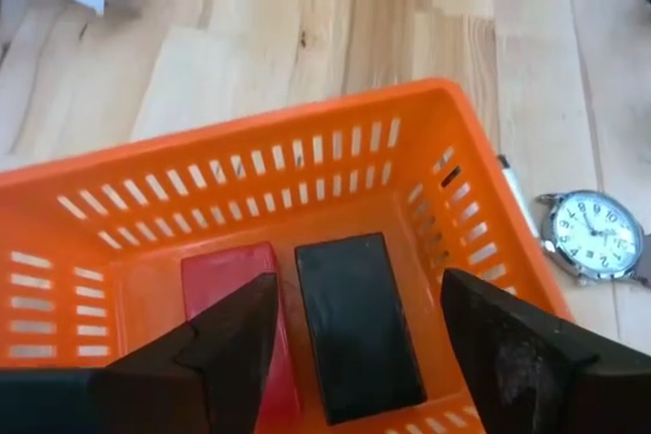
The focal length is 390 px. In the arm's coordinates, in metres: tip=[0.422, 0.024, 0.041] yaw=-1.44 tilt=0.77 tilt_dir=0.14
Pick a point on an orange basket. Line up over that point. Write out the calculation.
Orange basket: pixel (86, 192)
Where the gripper would land: (359, 310)
Error right in the image ≈ -0.088 m
Error up in the image ≈ 0.033 m
Image right, in the arm's axes = (cos(yaw), sin(yaw)) = (cos(-1.44), sin(-1.44)) = (0.130, -0.991)
Image up, in the arm's axes = (-sin(yaw), cos(yaw)) = (0.991, 0.130)
Move = error right × image right + error up × image up = -0.088 × (0.130, -0.991) + 0.033 × (0.991, 0.130) = (0.021, 0.091) m
Target = tip + move = (0.422, 0.024) + (0.021, 0.091) = (0.443, 0.115) m
Distance to move = √(0.021² + 0.091²) = 0.093 m
Lined up to begin with (within 0.02 m)? 0.093 ≥ 0.02, so no
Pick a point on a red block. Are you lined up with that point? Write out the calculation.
Red block: pixel (226, 273)
Where the gripper would land: (359, 310)
Error right in the image ≈ -0.049 m
Error up in the image ≈ 0.014 m
Image right, in the arm's axes = (cos(yaw), sin(yaw)) = (cos(-1.44), sin(-1.44)) = (0.130, -0.991)
Image up, in the arm's axes = (-sin(yaw), cos(yaw)) = (0.991, 0.130)
Move = error right × image right + error up × image up = -0.049 × (0.130, -0.991) + 0.014 × (0.991, 0.130) = (0.008, 0.050) m
Target = tip + move = (0.422, 0.024) + (0.008, 0.050) = (0.430, 0.074) m
Distance to move = √(0.008² + 0.050²) = 0.051 m
Lined up (within 0.02 m)? 0.051 ≥ 0.02, so no
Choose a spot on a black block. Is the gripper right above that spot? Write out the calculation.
Black block: pixel (357, 326)
Where the gripper would land: (359, 310)
Error right in the image ≈ -0.001 m
Error up in the image ≈ -0.005 m
Image right, in the arm's axes = (cos(yaw), sin(yaw)) = (cos(-1.44), sin(-1.44)) = (0.130, -0.991)
Image up, in the arm's axes = (-sin(yaw), cos(yaw)) = (0.991, 0.130)
Move = error right × image right + error up × image up = -0.001 × (0.130, -0.991) + (-0.005) × (0.991, 0.130) = (-0.005, 0.000) m
Target = tip + move = (0.422, 0.024) + (-0.005, 0.000) = (0.417, 0.024) m
Distance to move = √((-0.005)² + 0.000²) = 0.005 m
Lined up (within 0.02 m)? 0.005 < 0.02, so yes
